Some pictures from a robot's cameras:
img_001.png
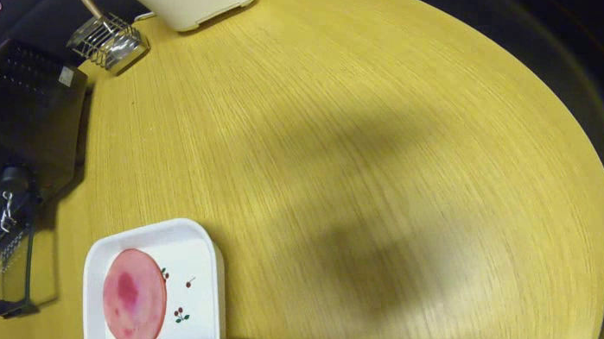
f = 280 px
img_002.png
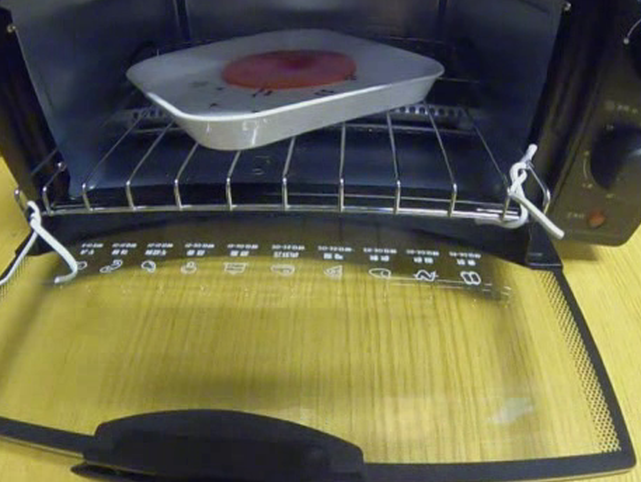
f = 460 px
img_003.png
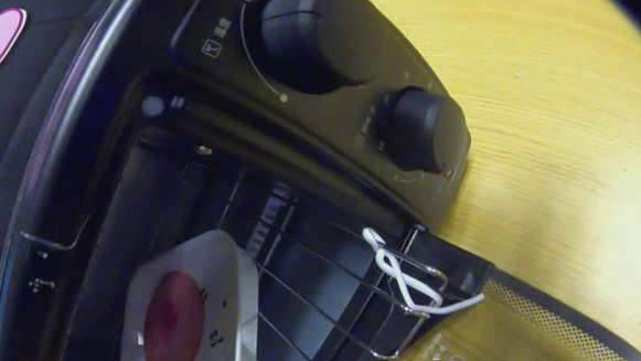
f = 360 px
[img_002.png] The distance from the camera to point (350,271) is 23 cm.
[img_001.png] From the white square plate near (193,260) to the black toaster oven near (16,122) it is 25 cm.
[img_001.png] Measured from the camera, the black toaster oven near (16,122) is 18 cm away.
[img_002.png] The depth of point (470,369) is 19 cm.
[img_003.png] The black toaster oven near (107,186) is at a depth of 7 cm.
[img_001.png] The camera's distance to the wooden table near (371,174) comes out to 17 cm.
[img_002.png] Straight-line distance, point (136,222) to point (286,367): 14 cm.
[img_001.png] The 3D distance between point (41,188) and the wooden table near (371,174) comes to 32 cm.
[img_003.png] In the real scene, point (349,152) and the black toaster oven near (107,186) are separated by 8 cm, point to point.
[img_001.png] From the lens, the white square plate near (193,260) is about 16 cm away.
